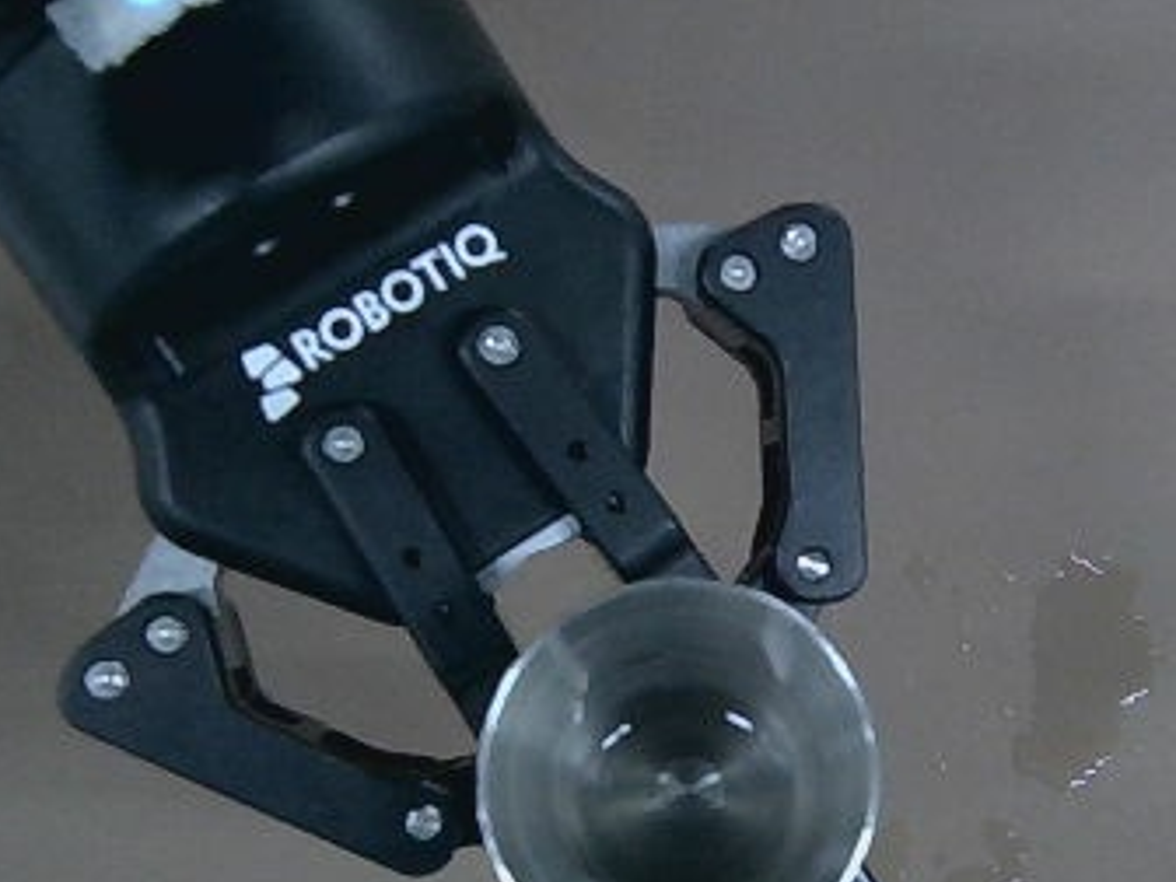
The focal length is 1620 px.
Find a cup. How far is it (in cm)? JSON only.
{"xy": [677, 754], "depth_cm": 22.3}
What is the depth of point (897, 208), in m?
0.45
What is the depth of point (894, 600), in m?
0.42
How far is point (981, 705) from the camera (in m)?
0.41
